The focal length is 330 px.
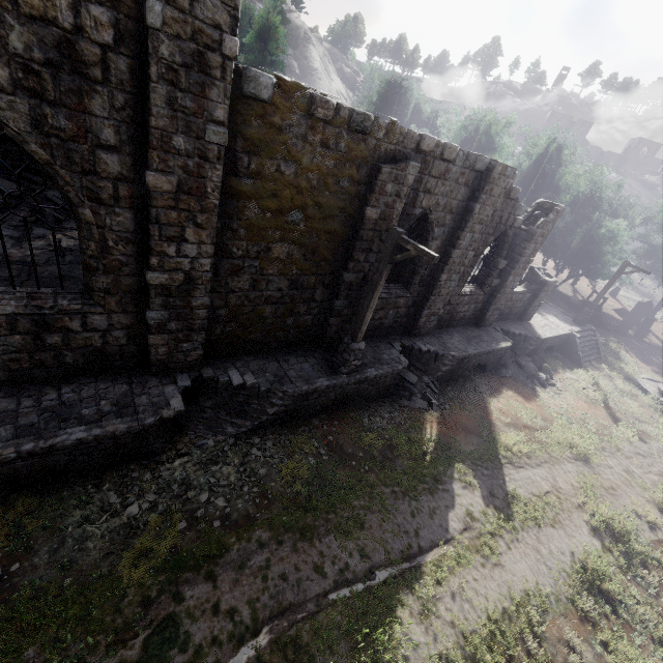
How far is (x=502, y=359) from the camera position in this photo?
17.8 meters

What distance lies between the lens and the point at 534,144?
3341 cm

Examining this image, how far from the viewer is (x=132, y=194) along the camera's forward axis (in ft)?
20.6

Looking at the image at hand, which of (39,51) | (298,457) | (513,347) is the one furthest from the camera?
(513,347)

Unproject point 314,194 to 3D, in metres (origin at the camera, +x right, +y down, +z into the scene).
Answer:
(-0.43, -3.44, 8.30)

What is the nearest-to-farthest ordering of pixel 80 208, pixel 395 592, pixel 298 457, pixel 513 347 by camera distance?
1. pixel 80 208
2. pixel 395 592
3. pixel 298 457
4. pixel 513 347

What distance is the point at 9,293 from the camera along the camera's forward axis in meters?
6.39

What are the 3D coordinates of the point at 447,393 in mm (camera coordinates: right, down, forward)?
(4941, 2637, 14180)

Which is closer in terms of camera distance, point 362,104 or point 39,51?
point 39,51

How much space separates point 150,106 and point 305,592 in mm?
9251

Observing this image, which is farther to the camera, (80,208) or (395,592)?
(395,592)

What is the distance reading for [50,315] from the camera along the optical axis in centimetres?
671

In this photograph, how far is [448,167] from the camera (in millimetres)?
10133

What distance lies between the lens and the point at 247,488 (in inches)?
313

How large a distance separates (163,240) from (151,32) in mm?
3260

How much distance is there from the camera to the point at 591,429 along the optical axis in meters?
15.4

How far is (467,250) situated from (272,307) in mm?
7901

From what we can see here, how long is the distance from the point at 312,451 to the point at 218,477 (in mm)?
2631

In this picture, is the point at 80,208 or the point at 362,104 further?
the point at 362,104

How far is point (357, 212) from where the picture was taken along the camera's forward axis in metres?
9.34

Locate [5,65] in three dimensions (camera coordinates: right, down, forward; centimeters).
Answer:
(-453, -369, 461)

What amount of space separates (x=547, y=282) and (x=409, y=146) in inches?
561

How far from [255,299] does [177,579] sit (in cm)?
632
